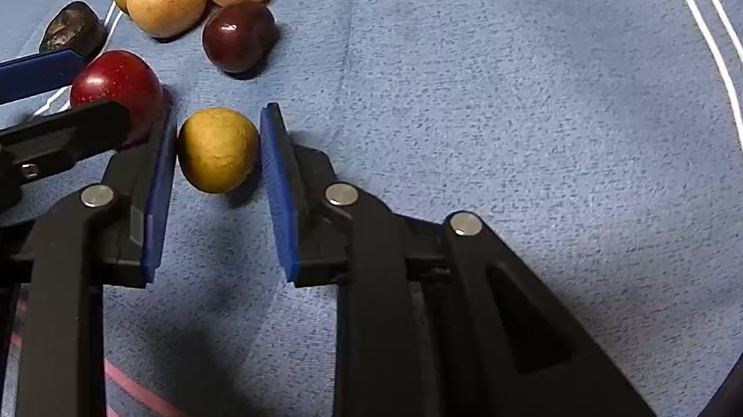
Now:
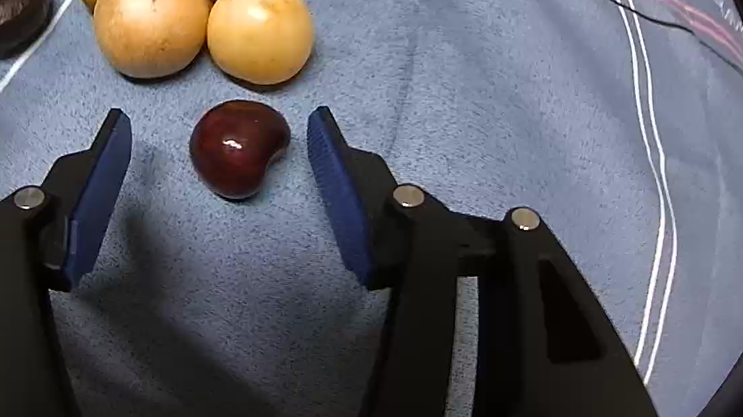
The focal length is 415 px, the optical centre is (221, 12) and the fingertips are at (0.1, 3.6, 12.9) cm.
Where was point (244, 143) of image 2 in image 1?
[235, 24]
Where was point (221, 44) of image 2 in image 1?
out of view
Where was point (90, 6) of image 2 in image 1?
[125, 8]
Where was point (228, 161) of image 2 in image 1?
[226, 39]
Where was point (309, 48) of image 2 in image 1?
out of view
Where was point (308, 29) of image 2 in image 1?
out of view
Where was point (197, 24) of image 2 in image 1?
out of view
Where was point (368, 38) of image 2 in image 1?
out of view
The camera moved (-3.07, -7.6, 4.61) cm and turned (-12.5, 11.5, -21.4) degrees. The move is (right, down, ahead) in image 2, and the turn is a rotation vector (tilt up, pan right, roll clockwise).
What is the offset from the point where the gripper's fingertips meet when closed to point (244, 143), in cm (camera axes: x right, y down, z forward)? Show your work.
Same point in image 1: (235, 24)
Lens distortion: small
With the camera's turn undone = (235, 24) rotated by (12.5, -11.5, 21.4) degrees = (164, -77)
Shift in y = -77 - 143 = -220 px
Pixels from centre = -77 - 12 = -89 px
Depth = (focal length * move down - pixels from centre * move ahead) / shift = (415 * (-7.6) - (-89) * 4.61) / (-220) = (-3154 - (-410.29)) / (-220) = -2743.71 / (-220) = 12.5 cm
Right of the camera ≈ 0.7 cm
Down from the camera ≈ 4.1 cm
Offset = (right, down, depth) - fingertips = (0.7, 4.1, 12.5) - (0.1, 3.6, 12.9) = (0.6, 0.5, -0.4) cm
Between the fingers? yes
